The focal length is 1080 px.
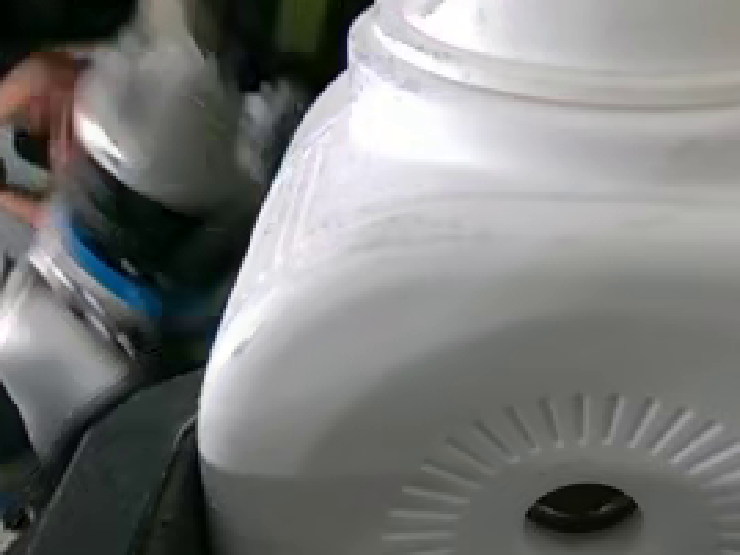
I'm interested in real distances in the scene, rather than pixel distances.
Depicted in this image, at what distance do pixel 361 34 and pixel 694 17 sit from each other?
0.092 ft

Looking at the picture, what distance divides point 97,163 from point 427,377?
0.263 meters

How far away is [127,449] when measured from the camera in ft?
0.263

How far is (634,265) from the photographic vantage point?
64mm

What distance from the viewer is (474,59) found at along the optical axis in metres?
0.069

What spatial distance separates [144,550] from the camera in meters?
0.068

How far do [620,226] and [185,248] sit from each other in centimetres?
27.1

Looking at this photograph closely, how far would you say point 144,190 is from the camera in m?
0.315

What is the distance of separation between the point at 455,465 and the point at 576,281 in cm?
1.7

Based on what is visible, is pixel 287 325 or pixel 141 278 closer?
pixel 287 325

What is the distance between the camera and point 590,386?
0.069 meters

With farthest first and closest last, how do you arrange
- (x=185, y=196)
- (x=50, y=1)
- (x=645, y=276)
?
(x=185, y=196)
(x=50, y=1)
(x=645, y=276)

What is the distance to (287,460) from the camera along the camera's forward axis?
0.235 ft

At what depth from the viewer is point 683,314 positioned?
65mm

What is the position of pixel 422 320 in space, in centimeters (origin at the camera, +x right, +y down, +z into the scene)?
(0.3, 0.3, 6.6)

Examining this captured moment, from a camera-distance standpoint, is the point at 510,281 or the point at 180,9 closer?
the point at 510,281

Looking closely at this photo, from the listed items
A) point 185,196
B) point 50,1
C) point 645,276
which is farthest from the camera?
point 185,196

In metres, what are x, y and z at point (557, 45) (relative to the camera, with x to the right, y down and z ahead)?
(0.012, -0.014, 0.066)

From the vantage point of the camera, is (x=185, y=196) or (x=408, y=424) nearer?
(x=408, y=424)

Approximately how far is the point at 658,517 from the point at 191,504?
0.033 metres

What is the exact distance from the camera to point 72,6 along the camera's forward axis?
0.161 m

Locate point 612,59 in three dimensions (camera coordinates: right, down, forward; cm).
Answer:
(1.5, -1.3, 6.5)

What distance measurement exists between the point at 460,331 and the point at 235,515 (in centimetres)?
2.1
